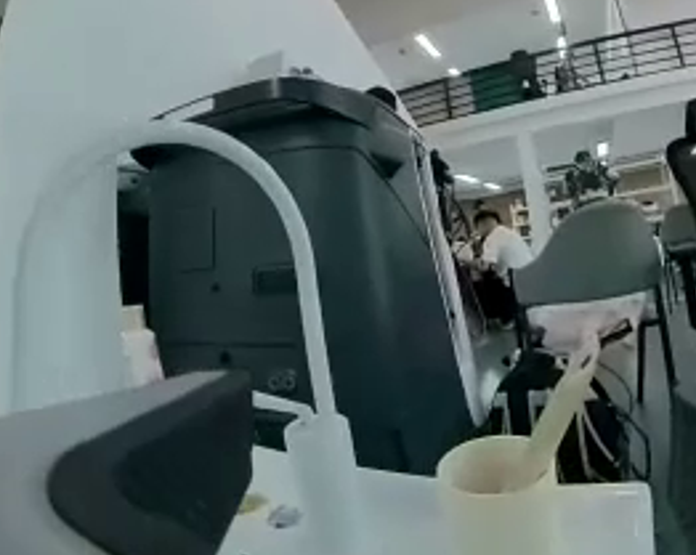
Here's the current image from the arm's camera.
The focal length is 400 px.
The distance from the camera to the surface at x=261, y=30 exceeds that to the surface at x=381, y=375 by 152 centimeters.
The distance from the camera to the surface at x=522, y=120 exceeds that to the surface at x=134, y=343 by 423 centimeters.
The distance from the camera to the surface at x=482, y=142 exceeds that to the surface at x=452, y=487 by 486 centimeters.
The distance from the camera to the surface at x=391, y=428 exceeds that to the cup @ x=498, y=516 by 39 centimeters.
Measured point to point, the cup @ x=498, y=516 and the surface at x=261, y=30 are 257 centimeters apart.
